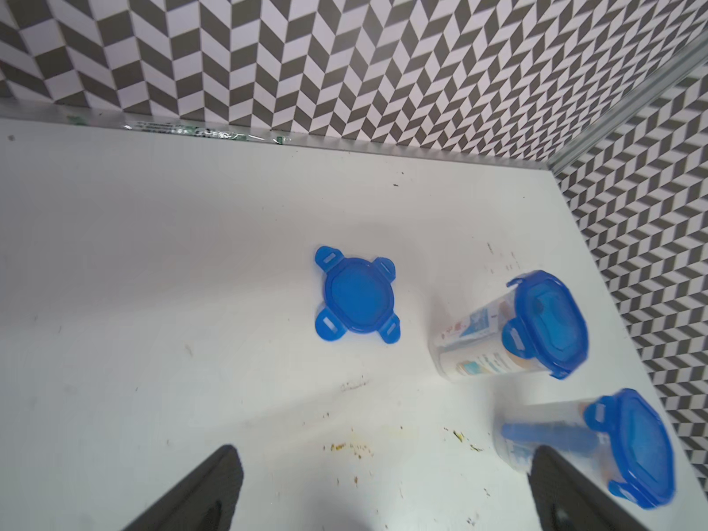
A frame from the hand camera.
depth at the loose lid near x=355, y=294:
344 millimetres.
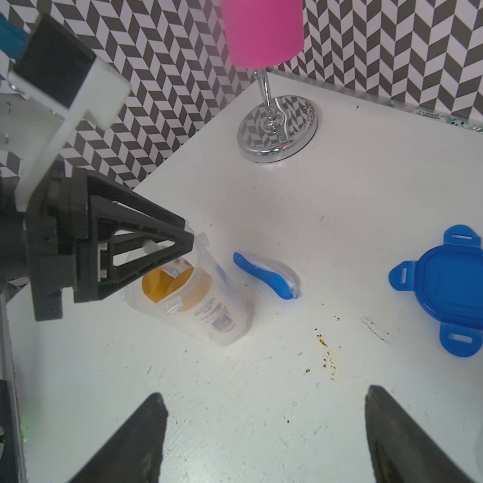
depth at the blue toothbrush near x=266, y=275:
340 millimetres.
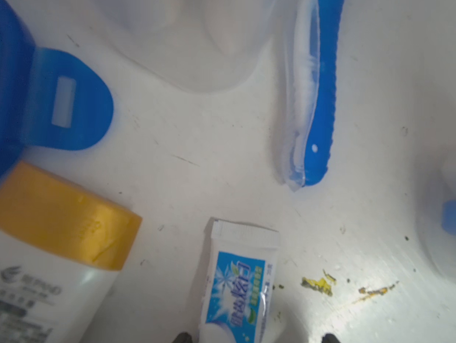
depth at the gold-capped bottle near x=4, y=288:
66 millimetres.
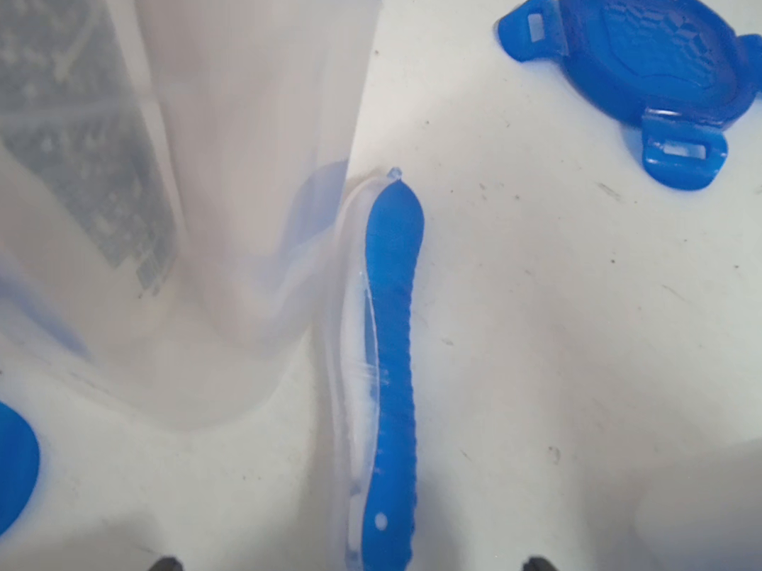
depth at the toothbrush near x=389, y=375:
122 millimetres.
